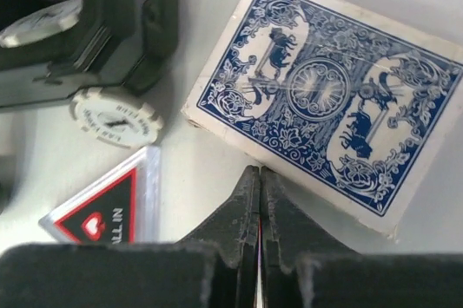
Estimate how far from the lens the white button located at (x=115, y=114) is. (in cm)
The white button located at (x=115, y=114) sits about 15.4 cm away.
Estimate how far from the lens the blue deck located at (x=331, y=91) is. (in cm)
The blue deck located at (x=331, y=91) sits about 13.0 cm away.
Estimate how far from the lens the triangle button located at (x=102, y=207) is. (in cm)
The triangle button located at (x=102, y=207) sits about 16.8 cm away.
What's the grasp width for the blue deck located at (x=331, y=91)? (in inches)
It's about 3.5 in across.
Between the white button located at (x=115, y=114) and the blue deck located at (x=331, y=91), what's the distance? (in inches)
They're about 3.5 in apart.
